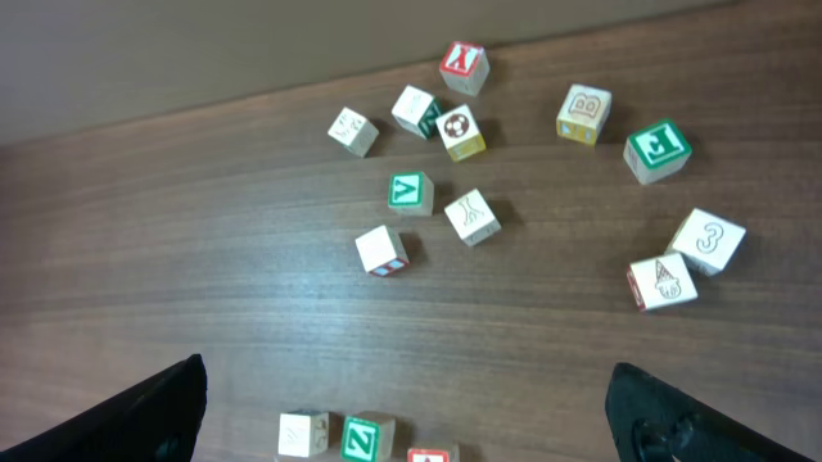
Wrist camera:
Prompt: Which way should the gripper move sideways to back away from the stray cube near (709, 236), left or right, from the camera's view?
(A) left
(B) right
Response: (A)

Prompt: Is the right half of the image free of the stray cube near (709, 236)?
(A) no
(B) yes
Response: (A)

